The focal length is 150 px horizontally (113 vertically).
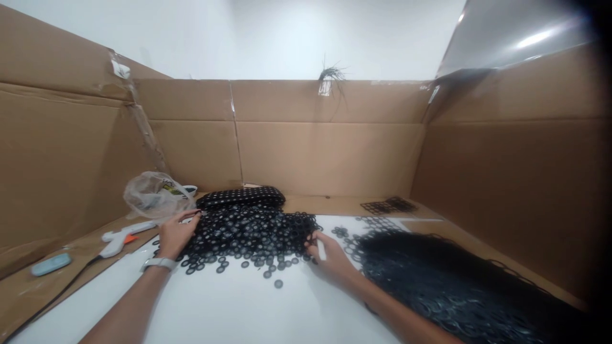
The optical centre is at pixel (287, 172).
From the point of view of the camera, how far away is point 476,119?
0.47m

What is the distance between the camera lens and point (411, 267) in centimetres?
35.6

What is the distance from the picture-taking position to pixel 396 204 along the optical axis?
2.285 ft

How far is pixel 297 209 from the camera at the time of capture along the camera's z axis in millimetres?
635

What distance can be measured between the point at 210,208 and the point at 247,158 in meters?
0.31

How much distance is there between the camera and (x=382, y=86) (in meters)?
0.53

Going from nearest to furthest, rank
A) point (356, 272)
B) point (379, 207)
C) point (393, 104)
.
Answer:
point (356, 272) < point (393, 104) < point (379, 207)

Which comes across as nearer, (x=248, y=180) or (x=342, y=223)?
(x=342, y=223)

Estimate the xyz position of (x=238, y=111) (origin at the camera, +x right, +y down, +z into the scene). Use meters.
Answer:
(-0.187, -0.309, 0.580)

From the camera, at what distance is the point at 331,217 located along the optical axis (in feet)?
1.94

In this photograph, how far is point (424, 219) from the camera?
583mm

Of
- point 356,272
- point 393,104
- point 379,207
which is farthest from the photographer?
point 379,207

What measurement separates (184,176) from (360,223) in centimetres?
84.9

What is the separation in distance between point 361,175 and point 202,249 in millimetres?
697

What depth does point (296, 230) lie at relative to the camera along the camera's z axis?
18.98 inches

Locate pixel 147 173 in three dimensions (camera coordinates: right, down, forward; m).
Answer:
(-0.539, 0.009, 0.585)

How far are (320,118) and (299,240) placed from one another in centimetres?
56.7

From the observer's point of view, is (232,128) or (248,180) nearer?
(232,128)

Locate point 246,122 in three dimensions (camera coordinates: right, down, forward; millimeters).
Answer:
(-161, -262, 601)

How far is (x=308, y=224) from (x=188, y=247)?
0.35 m

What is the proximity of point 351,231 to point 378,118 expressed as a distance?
0.56 meters

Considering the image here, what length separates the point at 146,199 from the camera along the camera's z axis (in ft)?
1.85
